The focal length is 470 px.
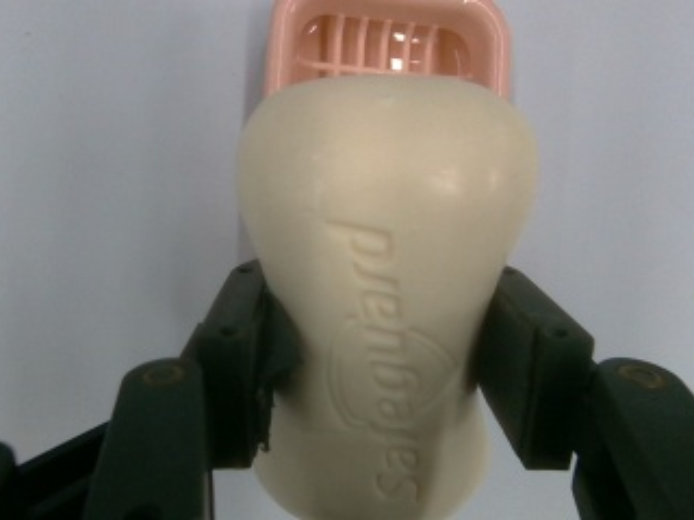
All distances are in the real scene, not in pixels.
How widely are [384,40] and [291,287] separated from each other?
0.126 meters

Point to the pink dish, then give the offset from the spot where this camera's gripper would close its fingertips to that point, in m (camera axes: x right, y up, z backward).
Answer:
(387, 50), offset (0.011, 0.085, -0.061)

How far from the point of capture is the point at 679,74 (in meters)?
0.211

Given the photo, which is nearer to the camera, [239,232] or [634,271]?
[239,232]

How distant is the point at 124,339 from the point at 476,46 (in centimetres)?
17.5

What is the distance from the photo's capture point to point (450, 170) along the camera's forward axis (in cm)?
7.5

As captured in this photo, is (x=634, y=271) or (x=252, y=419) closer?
(x=252, y=419)

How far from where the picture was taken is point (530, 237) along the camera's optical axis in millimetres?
209

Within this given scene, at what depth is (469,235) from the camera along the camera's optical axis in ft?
0.259

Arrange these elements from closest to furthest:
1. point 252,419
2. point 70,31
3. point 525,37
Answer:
point 252,419, point 70,31, point 525,37

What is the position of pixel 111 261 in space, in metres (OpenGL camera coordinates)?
(-0.093, 0.000, -0.180)

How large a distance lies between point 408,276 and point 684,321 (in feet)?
0.693

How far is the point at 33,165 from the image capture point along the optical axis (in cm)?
17.2

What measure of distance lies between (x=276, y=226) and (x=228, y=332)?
2.0cm

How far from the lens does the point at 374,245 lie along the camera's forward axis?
3.00 inches

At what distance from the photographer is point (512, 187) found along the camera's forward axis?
8.1 cm

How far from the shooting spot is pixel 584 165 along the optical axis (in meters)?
0.209

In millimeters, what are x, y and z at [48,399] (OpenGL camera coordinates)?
(-120, -56, -183)
